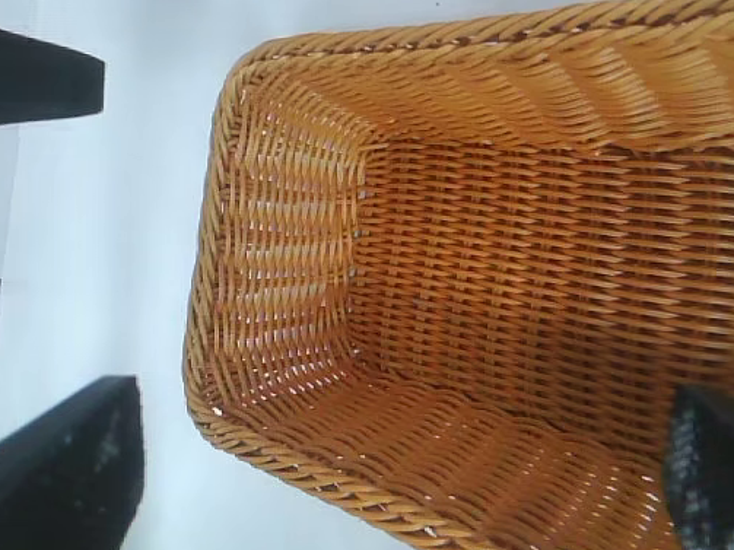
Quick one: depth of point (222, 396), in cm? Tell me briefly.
The depth of point (222, 396) is 35.4 cm.
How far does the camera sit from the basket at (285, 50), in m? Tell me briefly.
Seen from the camera, the basket at (285, 50) lies at a depth of 0.325 m.
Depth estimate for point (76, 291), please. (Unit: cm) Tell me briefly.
In this image, the depth of point (76, 291) is roughly 60.6 cm.
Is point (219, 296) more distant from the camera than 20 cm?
yep
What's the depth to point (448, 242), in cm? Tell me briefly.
Relative to the camera, point (448, 242) sits at a depth of 35.5 cm.
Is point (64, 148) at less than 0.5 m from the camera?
nope
